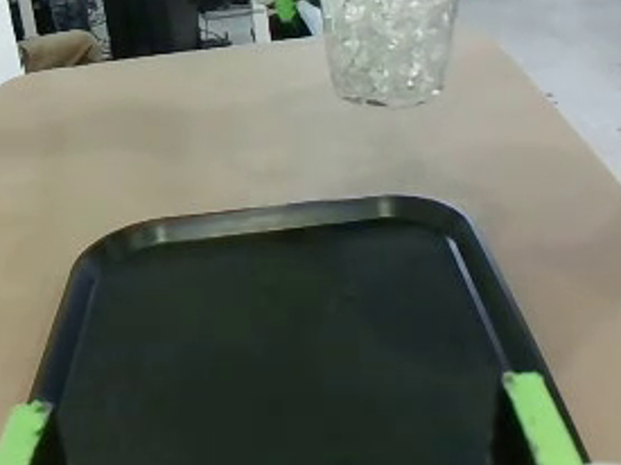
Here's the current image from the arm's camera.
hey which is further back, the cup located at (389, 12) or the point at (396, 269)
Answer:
the point at (396, 269)
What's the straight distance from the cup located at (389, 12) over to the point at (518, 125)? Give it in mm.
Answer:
267 mm
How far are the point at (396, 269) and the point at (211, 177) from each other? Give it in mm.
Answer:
205 mm
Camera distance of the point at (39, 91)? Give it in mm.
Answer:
899 mm
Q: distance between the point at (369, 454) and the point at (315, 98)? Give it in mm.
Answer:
461 mm
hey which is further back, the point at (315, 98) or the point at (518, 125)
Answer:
the point at (315, 98)
